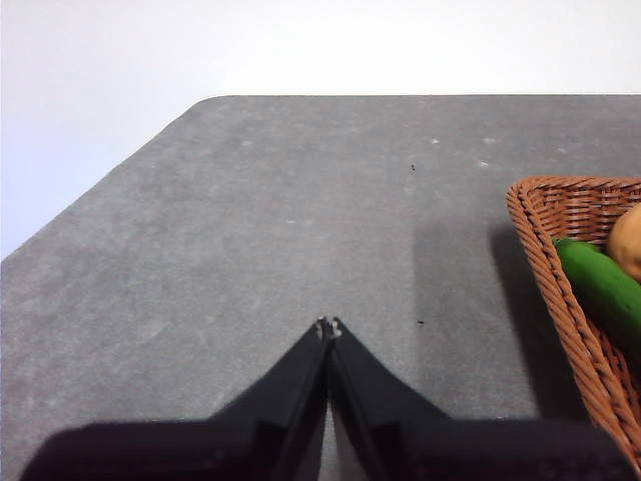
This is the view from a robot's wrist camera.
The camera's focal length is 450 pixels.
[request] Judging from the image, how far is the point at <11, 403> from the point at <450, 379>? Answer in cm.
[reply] 25.4 cm
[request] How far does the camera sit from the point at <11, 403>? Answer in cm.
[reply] 26.3 cm
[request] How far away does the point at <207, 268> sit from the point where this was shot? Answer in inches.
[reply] 14.3 in
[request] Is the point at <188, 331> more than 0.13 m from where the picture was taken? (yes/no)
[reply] Yes
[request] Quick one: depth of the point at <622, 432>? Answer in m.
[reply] 0.164 m
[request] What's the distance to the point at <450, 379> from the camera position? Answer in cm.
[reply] 26.5 cm
